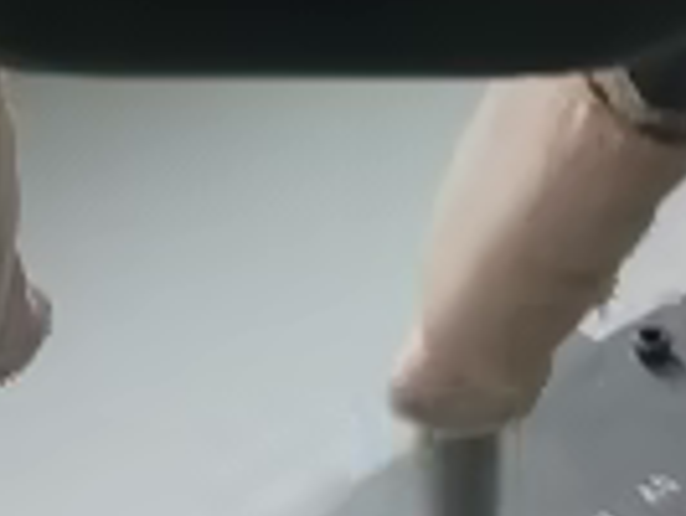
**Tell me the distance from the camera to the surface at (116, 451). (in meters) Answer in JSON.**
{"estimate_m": 1.4}

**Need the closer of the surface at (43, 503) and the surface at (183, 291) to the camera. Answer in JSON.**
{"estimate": "surface at (43, 503)"}

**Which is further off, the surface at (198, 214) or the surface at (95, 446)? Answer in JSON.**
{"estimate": "surface at (198, 214)"}

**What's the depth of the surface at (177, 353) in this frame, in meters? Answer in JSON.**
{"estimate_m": 1.5}

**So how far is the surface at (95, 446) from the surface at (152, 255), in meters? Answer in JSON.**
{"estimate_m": 0.3}

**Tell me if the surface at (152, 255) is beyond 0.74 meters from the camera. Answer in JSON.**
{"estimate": true}

